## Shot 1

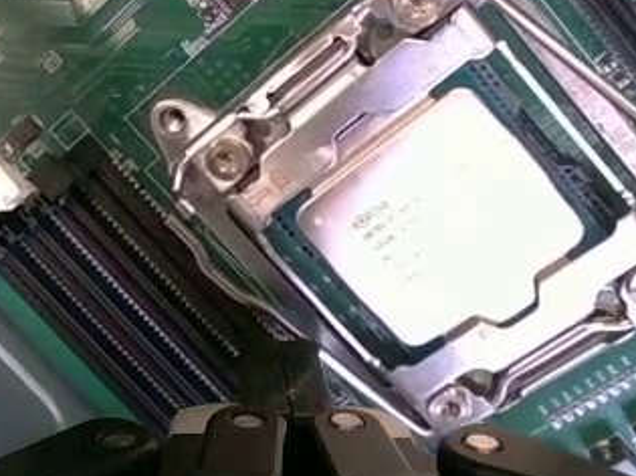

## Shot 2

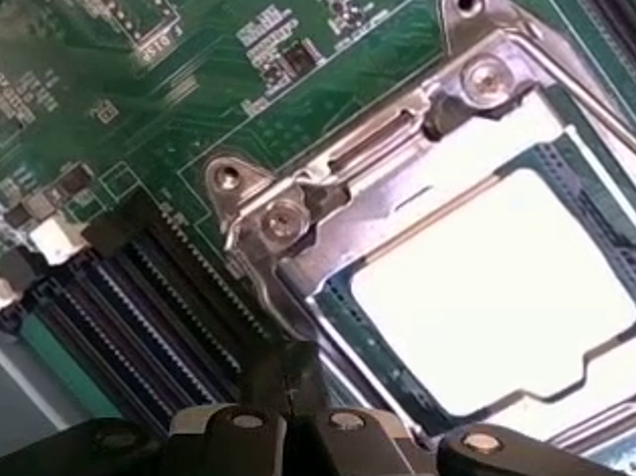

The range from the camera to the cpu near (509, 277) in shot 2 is 0.157 m.
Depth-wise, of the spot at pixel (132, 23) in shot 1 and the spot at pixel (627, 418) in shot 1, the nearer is the spot at pixel (132, 23) in shot 1.
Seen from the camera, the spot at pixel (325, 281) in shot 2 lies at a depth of 0.162 m.
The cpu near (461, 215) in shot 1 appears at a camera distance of 0.156 m.
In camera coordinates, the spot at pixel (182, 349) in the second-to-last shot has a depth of 0.178 m.
